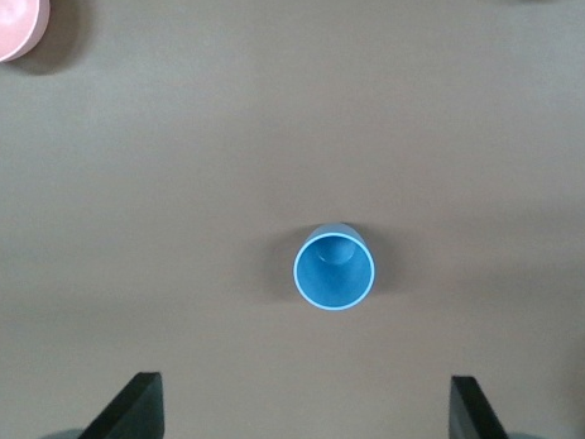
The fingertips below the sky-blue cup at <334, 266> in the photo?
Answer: Yes.
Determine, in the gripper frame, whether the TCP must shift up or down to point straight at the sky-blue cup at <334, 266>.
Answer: You'd move down.
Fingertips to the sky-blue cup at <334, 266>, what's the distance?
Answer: I estimate 41.7 cm.
